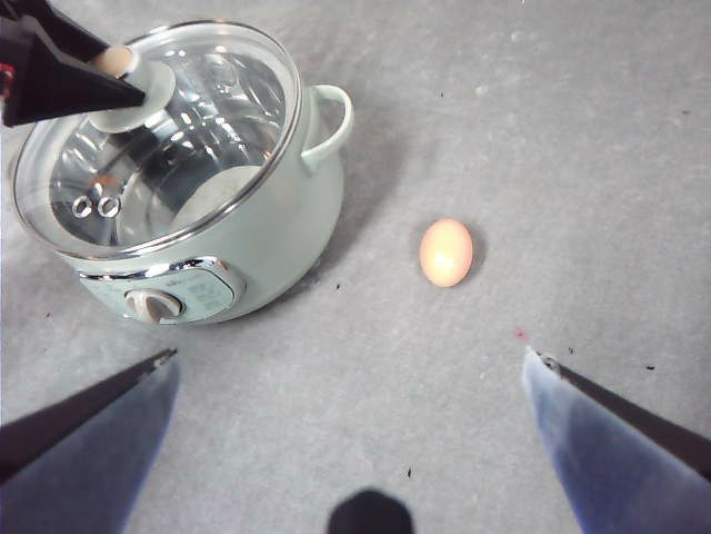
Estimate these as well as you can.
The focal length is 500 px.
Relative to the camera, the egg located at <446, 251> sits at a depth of 39.3 cm.
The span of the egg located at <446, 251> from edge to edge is 4.3 cm.
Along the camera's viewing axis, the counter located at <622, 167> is 43.2 cm out.
